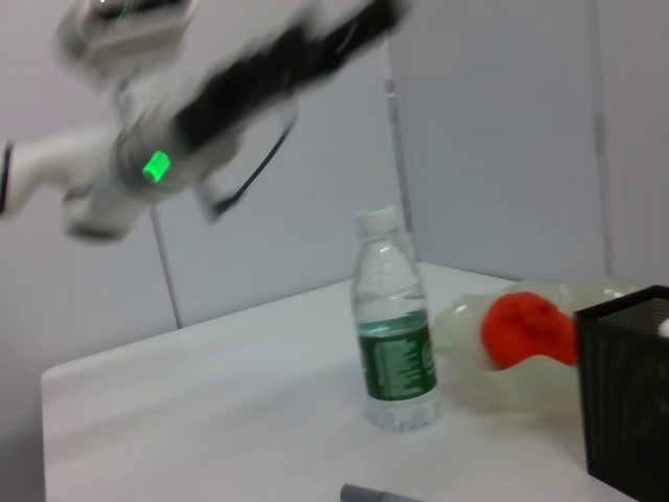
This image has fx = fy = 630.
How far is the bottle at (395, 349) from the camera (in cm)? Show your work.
True size ≈ 17.6 cm
Edge pixels: (375, 210), (407, 429)
Size in pixels = √((407 − 375)² + (429 − 210)²) = 221 px
Distance from the camera = focal length × true size / size in pixels = 630 × 17.6 / 221 = 50.2 cm
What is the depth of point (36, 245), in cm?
84.3
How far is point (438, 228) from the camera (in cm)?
100.0
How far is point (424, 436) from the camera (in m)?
0.496
